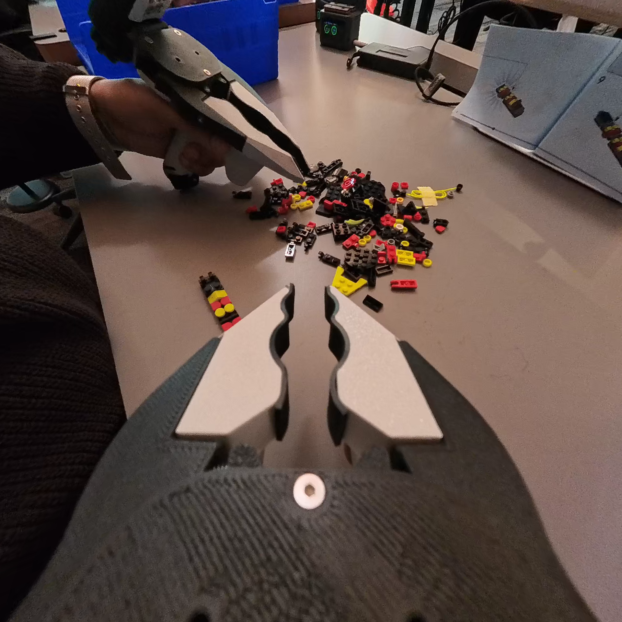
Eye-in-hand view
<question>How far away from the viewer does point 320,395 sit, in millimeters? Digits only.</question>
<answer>188</answer>
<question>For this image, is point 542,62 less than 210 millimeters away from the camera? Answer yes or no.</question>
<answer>No.</answer>
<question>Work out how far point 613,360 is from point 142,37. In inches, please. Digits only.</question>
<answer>17.1</answer>
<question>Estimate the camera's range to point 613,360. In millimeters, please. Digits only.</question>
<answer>199</answer>
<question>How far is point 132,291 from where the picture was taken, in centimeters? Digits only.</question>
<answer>23.6</answer>
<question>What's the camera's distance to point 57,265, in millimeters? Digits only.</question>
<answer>196</answer>
